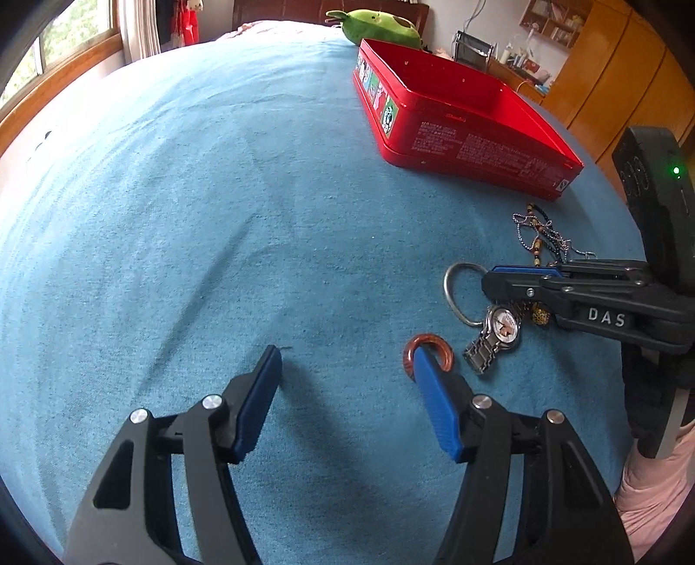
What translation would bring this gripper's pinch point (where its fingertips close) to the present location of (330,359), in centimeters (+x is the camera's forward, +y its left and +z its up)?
(0.2, 0.9, -0.2)

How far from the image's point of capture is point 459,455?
0.060 meters

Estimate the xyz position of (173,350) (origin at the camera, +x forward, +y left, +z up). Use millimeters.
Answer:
(117, 93, -34)

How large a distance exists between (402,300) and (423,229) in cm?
5.9

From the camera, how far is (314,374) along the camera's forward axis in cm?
12.8

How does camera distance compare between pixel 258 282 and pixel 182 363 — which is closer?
pixel 182 363

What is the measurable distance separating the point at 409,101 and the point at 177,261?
192 millimetres

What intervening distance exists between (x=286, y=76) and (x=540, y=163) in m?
0.333

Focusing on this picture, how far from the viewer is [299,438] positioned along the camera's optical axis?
0.366ft

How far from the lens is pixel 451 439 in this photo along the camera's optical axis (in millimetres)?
66

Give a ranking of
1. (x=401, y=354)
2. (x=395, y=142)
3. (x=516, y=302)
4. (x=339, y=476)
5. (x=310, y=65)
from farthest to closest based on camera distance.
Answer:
(x=310, y=65) > (x=395, y=142) > (x=516, y=302) > (x=401, y=354) > (x=339, y=476)

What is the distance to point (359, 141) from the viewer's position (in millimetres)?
218

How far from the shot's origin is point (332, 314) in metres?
0.143

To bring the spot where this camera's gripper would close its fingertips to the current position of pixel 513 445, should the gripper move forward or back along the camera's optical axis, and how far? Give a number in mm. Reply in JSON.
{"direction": "back", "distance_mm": 72}

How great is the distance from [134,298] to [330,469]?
0.145 meters

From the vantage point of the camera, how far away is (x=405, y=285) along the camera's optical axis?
0.159 meters

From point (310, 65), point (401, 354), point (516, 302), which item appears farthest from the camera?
point (310, 65)

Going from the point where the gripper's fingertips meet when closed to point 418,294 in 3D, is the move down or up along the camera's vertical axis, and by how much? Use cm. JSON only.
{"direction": "up", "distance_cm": 3.0}

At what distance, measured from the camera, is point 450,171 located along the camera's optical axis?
218 millimetres

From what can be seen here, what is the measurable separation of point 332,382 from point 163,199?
0.565ft

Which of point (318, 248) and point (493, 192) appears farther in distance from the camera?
point (493, 192)

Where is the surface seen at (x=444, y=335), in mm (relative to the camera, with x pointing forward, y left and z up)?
(149, -56, -29)

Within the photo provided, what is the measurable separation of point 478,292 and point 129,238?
9.65 inches

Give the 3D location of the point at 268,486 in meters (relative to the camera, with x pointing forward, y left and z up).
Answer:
(0.097, 0.039, -0.096)

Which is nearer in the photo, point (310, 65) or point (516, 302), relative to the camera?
point (516, 302)

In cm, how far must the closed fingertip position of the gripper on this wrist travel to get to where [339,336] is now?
1.3

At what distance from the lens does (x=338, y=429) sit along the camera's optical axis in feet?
0.384
